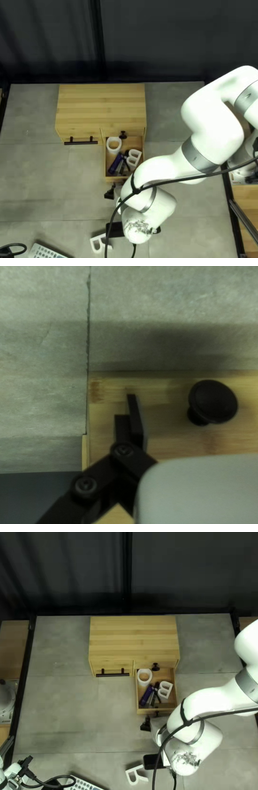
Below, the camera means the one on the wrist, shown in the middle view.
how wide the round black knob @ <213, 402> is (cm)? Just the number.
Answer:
3.1
